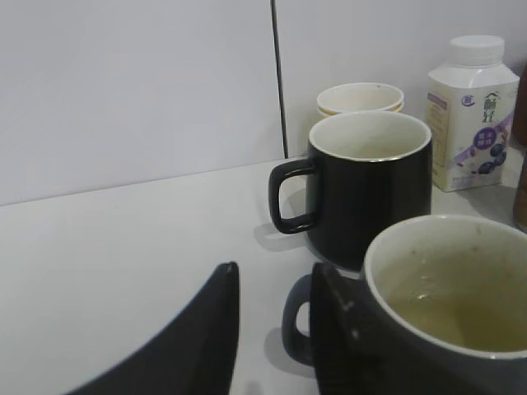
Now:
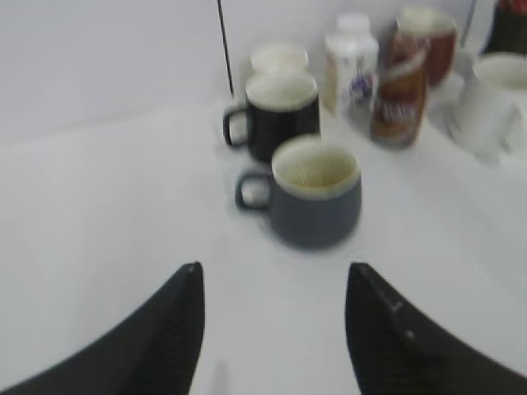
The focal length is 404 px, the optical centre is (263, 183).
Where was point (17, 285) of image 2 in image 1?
out of view
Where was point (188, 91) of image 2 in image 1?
[225, 150]
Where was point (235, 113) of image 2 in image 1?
[290, 173]
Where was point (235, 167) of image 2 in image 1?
[285, 262]
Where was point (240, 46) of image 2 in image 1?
[299, 90]
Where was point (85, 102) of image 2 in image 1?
[84, 158]
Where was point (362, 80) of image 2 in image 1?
[492, 133]
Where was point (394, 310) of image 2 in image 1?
on the gripper
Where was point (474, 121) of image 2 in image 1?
out of view
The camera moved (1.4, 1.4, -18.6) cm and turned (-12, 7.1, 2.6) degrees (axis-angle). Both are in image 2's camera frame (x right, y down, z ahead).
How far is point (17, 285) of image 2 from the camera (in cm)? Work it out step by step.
Match in image 1: out of view, so can't triangulate
Depth ≈ 37.9 cm
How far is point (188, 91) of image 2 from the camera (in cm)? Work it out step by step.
Match in image 1: (225, 150)
Lens distortion: small
Without the rotation = (225, 150) rotated by (12, -7.1, -2.6) degrees = (167, 63)
Parallax in y = 63 − 91 = -28 px
Pixels from centre = 63 − 183 = -120 px
Depth = (focal length × move down − pixels from centre × move ahead) / parallax = (404 × 1.4 − (-120) × (-18.6)) / (-28) = (565.6 − 2232) / (-28) = -1666.4 / (-28) = 59.5 cm
